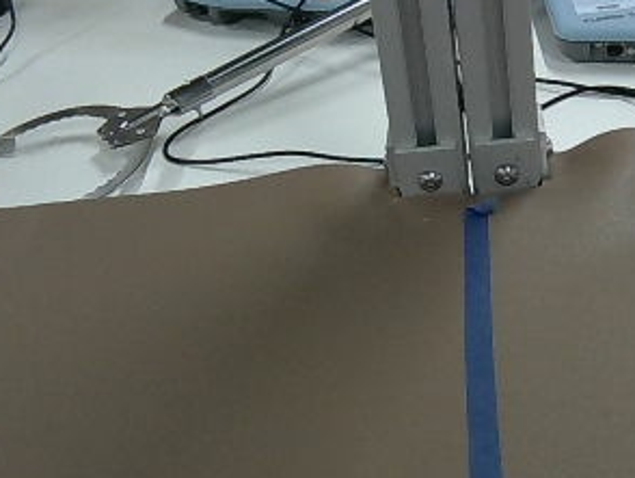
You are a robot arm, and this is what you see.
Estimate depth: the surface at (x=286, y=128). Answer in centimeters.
74.2cm

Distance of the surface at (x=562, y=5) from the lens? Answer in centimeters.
76.8cm

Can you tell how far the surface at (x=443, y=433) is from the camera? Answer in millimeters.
321mm

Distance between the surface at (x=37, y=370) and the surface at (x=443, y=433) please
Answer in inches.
6.2in

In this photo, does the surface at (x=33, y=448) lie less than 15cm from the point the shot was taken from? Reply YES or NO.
NO

